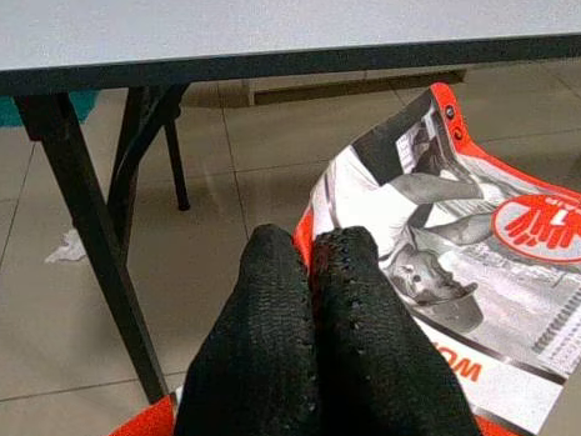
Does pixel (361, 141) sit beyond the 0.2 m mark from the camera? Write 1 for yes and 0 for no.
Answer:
0
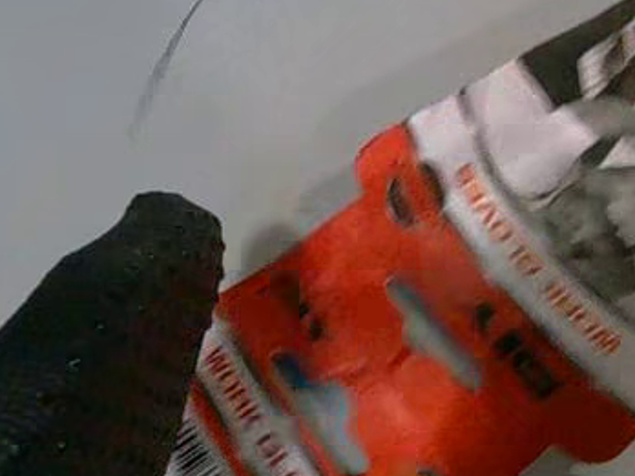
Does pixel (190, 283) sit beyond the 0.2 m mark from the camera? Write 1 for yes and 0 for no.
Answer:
0
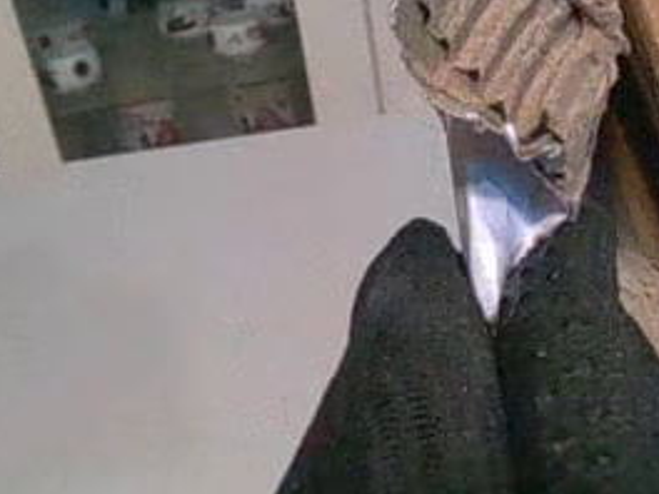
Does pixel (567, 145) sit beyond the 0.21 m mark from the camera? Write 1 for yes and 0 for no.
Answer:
0
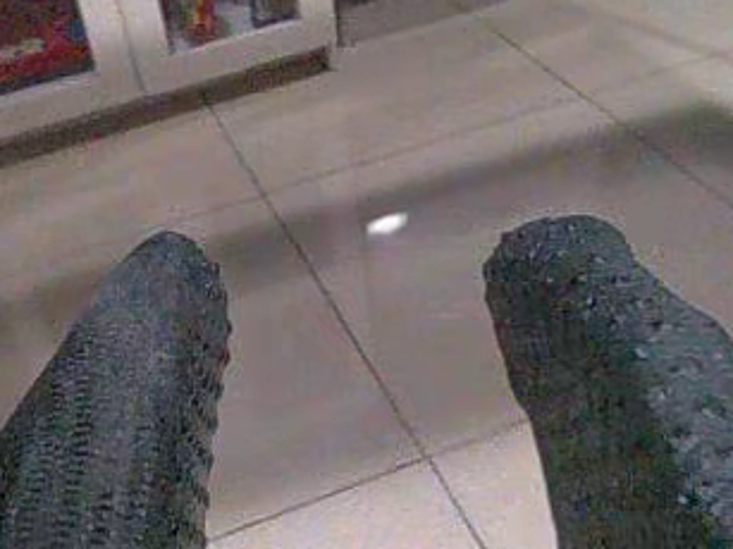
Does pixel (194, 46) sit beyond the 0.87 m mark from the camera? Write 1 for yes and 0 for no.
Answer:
1
